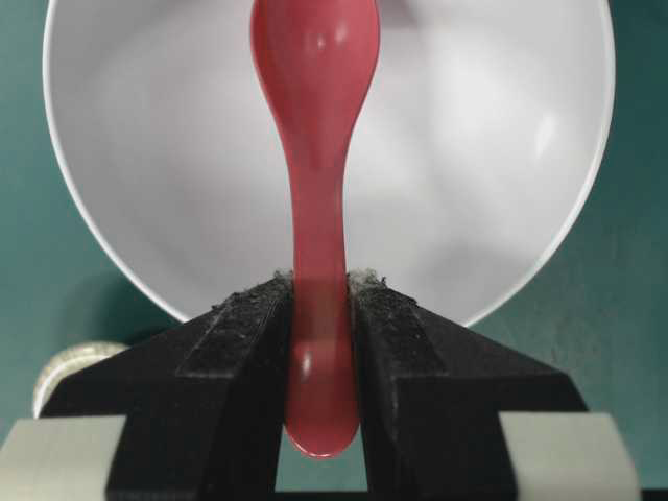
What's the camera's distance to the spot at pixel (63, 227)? About 27.0 cm
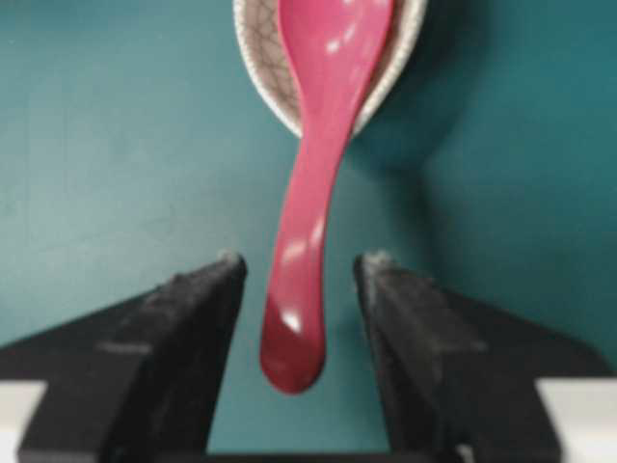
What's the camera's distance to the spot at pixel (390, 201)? About 19.4 cm
